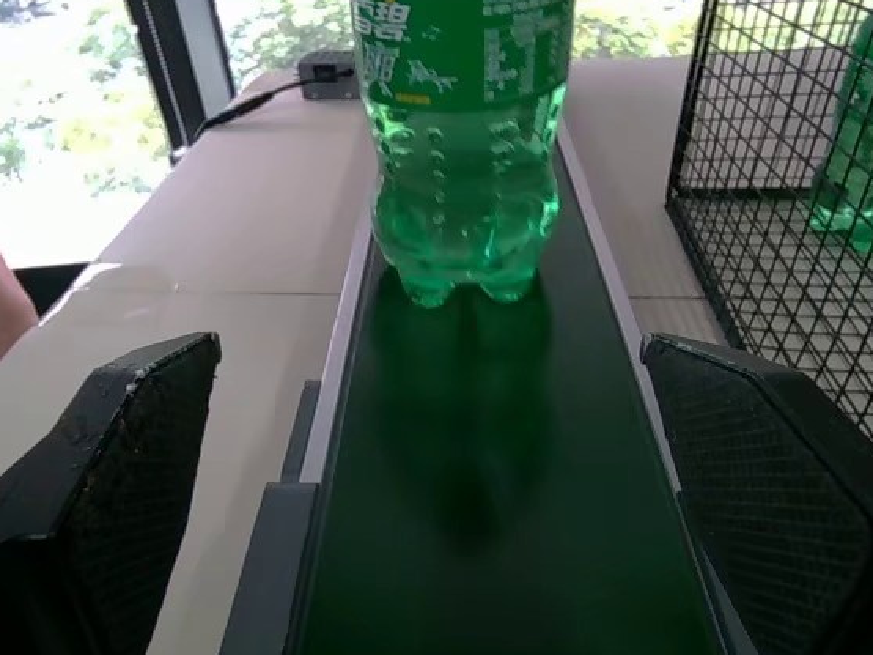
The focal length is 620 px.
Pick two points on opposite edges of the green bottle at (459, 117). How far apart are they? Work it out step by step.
Real size ~ 5.9 cm
Endpoints: (370, 117), (559, 117)
Size in the image = 559 - 370 = 189 px
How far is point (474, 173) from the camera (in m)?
0.20
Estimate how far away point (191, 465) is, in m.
0.09
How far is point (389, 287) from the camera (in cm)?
22.5
